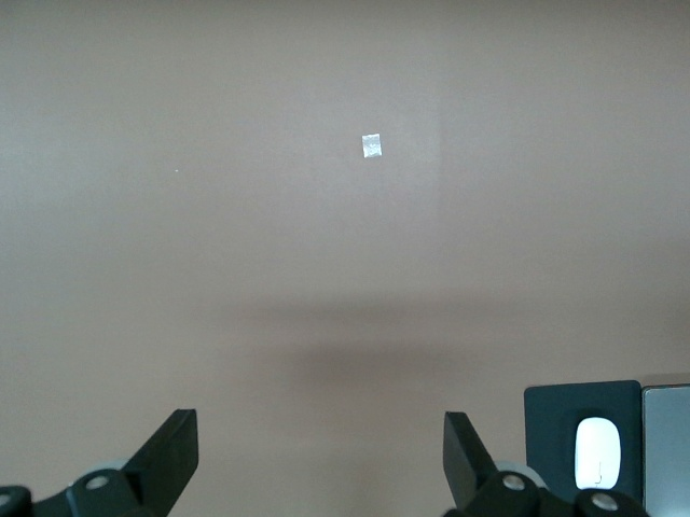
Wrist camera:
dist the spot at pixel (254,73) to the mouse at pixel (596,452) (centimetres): 70.5
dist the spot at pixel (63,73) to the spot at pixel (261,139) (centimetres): 29.6
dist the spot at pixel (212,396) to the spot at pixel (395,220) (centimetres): 37.9
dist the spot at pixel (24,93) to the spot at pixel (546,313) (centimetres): 80.0
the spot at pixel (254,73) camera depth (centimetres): 56.3
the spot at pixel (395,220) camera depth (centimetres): 57.8
